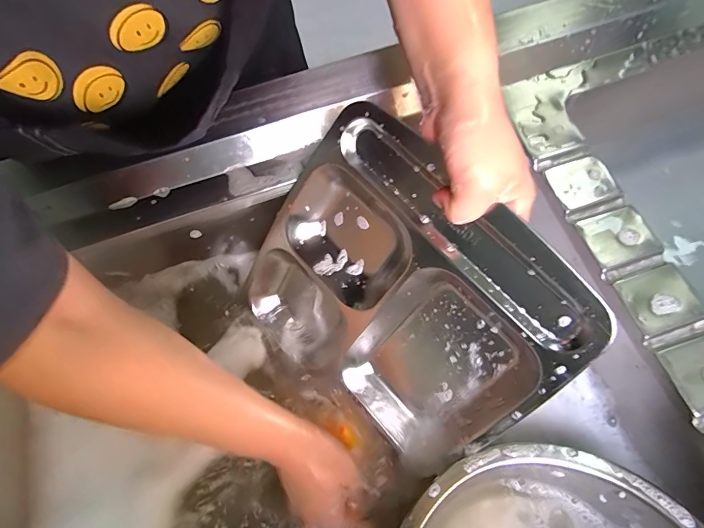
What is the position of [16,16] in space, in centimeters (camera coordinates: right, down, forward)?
(-13.4, -9.9, 15.7)

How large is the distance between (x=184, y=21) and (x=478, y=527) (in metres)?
0.451

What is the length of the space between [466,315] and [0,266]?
0.290 metres

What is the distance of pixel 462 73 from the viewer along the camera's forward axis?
9.37 inches

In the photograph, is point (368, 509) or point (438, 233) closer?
point (438, 233)

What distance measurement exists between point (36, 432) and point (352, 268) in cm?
31.3

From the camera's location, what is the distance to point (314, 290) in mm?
406

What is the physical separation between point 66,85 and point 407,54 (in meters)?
0.206

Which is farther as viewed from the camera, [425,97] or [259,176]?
[259,176]

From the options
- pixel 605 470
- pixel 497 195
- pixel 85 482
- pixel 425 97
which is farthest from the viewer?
pixel 85 482

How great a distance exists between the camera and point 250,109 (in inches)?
13.97

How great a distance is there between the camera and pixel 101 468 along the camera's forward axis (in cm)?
34.2

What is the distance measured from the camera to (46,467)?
1.110ft

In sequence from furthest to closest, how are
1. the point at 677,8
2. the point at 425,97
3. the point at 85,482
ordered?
1. the point at 677,8
2. the point at 85,482
3. the point at 425,97

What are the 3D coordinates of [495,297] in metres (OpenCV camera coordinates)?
(0.100, 0.024, 0.275)

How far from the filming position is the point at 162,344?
0.959 ft

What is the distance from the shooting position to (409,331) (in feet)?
1.149

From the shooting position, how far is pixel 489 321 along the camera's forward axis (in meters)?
0.300

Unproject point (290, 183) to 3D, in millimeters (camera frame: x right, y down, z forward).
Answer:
(-56, -72, 355)

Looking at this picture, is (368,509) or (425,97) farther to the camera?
(368,509)

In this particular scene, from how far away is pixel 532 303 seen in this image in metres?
0.266

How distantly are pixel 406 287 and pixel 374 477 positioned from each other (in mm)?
190

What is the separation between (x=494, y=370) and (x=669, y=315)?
129 millimetres
